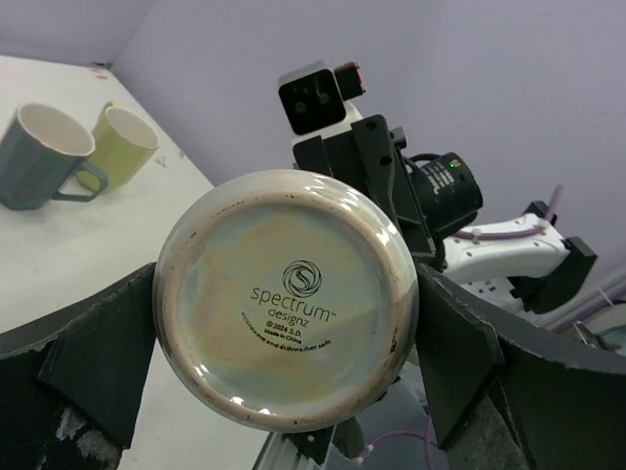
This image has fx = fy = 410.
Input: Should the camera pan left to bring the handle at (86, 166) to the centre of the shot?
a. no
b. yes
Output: b.
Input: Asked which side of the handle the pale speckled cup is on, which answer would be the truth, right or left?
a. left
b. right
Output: b.
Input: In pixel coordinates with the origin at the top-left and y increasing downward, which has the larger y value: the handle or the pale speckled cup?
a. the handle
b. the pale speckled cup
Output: b.
